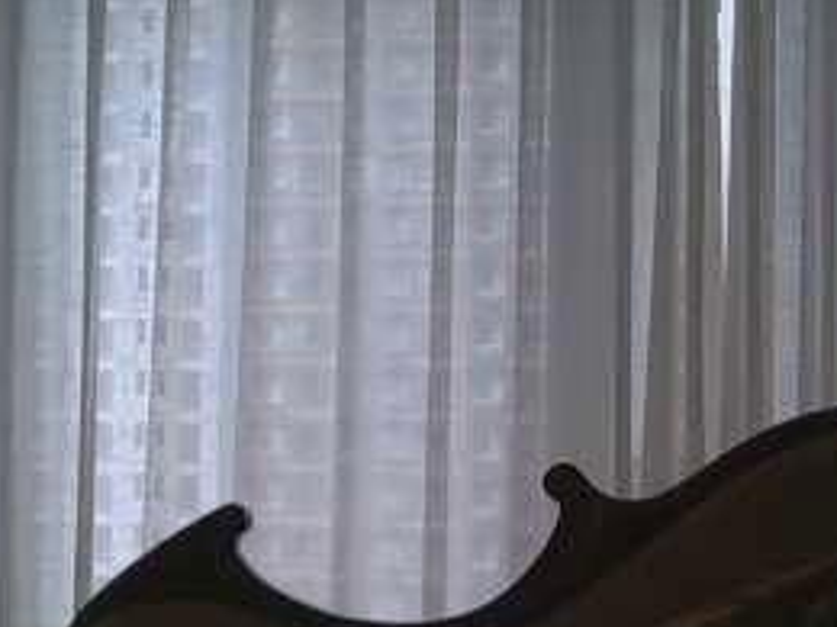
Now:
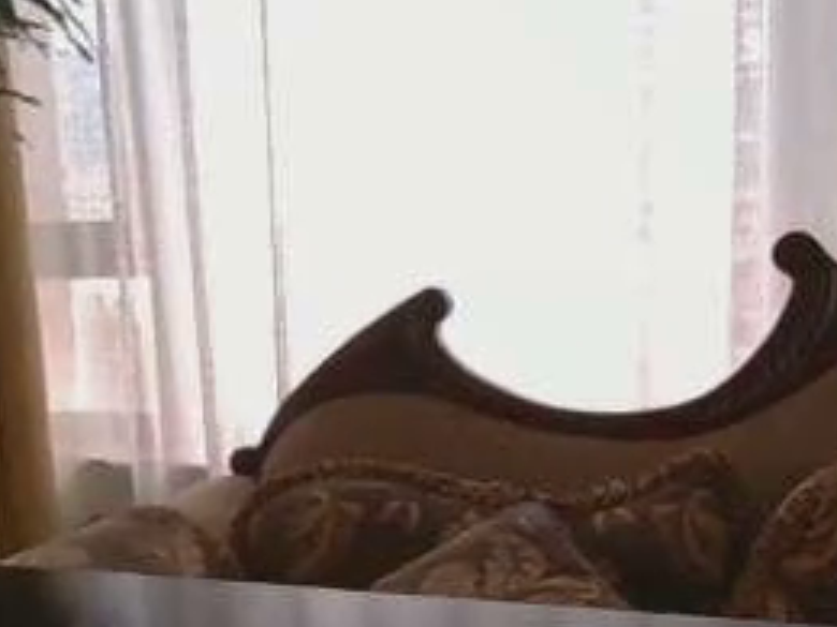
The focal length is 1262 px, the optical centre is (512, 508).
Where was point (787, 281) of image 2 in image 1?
[556, 506]
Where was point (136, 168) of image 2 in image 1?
out of view
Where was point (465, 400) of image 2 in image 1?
[260, 609]
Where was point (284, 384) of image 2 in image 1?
[83, 597]
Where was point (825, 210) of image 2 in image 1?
[593, 448]
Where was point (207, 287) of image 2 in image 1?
[12, 507]
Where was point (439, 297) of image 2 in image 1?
[239, 512]
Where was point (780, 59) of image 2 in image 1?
[555, 323]
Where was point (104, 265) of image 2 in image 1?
out of view
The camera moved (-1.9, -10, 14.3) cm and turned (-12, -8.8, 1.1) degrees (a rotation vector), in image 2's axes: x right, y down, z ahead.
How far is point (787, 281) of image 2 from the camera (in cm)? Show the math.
Same point in image 1: (556, 506)
Lens distortion: small
Without the rotation = (556, 506) rotated by (12, 8.8, -1.1) degrees = (754, 232)
Disparity in y = 232 − 281 = -49 px
Pixels from centre = 232 − 508 = -276 px
Depth = (focal length × move down − pixels from centre × move ahead) ÷ disparity = (1262 × (-10) − (-276) × 14.3) ÷ (-49) = (-12620 − (-3946.8)) ÷ (-49) = -8673.2 ÷ (-49) = 177.0 cm
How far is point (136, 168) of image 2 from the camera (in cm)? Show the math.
Same point in image 1: out of view, so can't triangulate
Estimated depth ≈ 264.5 cm
